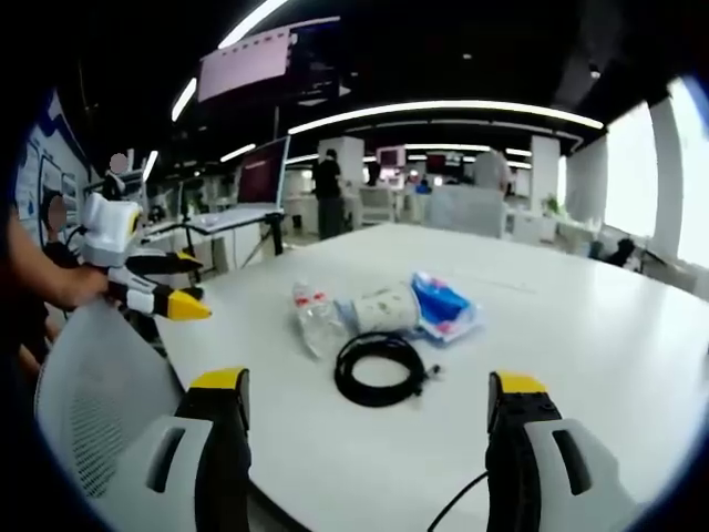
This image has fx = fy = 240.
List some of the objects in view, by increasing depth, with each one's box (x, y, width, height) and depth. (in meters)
1. coiled black cable: [335, 332, 106, 76]; 0.303 m
2. clear plastic bottle: [292, 282, 58, 77]; 0.305 m
3. white paper cup: [352, 283, 68, 51]; 0.305 m
4. blue plastic packet: [411, 273, 69, 69]; 0.342 m
5. white desk: [185, 206, 99, 28]; 0.585 m
6. computer monitor: [236, 136, 54, 72]; 0.720 m
7. gray mesh chair: [424, 185, 82, 53]; 1.245 m
8. green potted plant: [542, 194, 19, 23]; 2.504 m
9. gray mesh chair: [359, 187, 36, 38]; 2.866 m
10. computer monitor: [427, 152, 37, 25]; 3.052 m
11. computer monitor: [377, 146, 28, 21]; 3.289 m

